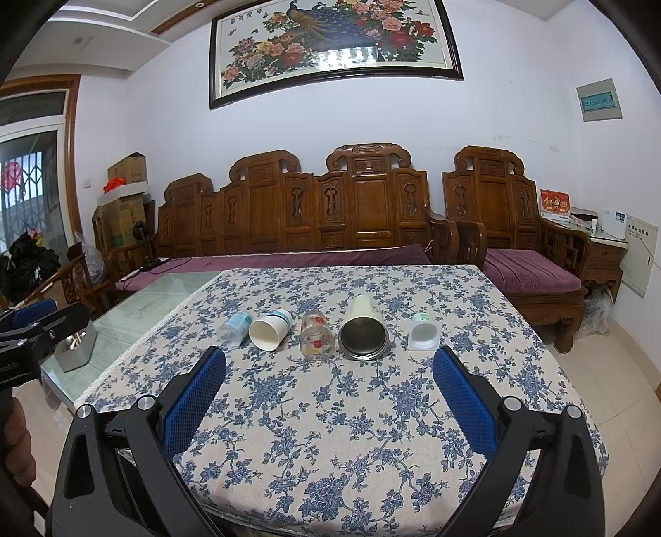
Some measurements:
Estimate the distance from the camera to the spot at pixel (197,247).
Maybe 177 centimeters.

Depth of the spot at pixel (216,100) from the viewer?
The spot at pixel (216,100) sits about 144 centimeters away.

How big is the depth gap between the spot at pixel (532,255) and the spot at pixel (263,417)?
I'd say 80 centimeters.

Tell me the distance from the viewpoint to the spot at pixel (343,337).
45 centimeters or so.

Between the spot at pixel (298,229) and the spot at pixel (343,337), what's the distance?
Looks like 122 centimeters.

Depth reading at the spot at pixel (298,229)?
Roughly 158 centimeters.

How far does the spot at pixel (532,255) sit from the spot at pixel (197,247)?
That's roughly 230 centimeters.

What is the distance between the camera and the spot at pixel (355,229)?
Around 152 centimeters.

